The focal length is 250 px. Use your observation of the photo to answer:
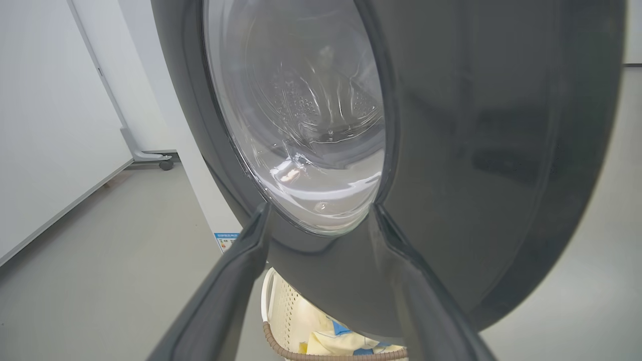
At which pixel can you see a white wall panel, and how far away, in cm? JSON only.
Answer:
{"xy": [45, 125], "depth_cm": 77.5}

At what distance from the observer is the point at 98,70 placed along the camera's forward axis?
976 millimetres

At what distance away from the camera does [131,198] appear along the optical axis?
3.203 feet

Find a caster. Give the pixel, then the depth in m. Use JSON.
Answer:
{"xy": [165, 162], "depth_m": 1.152}

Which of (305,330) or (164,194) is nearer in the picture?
(305,330)

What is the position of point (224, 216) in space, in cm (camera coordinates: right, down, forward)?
(-21.0, 9.4, 54.6)

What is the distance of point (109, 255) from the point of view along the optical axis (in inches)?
28.22

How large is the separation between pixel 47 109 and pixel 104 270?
1.924 ft

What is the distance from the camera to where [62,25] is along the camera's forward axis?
2.705 ft

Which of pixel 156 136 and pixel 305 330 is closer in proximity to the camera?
pixel 305 330

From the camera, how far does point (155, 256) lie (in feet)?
2.31

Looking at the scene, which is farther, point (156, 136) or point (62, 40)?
point (156, 136)

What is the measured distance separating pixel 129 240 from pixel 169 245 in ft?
0.52

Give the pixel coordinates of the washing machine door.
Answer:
(476, 150)

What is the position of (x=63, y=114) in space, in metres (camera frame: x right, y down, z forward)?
(-0.906, -0.213, 0.838)

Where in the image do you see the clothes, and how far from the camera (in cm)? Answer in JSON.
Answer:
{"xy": [330, 344], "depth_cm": 40.9}

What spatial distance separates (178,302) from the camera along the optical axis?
575 mm

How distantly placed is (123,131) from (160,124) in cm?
17.0

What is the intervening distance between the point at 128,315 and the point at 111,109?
895 mm

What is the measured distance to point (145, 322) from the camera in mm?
541

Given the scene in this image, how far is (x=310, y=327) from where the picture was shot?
480mm
